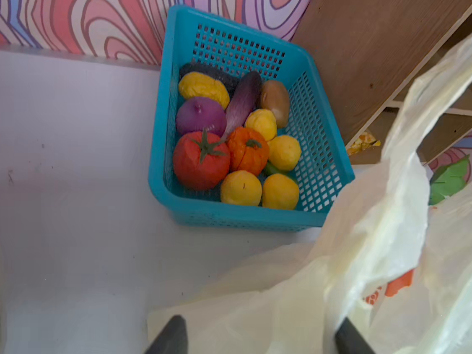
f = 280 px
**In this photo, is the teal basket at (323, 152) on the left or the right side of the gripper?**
right

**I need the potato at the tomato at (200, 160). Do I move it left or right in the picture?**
left

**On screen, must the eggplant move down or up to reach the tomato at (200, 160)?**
down

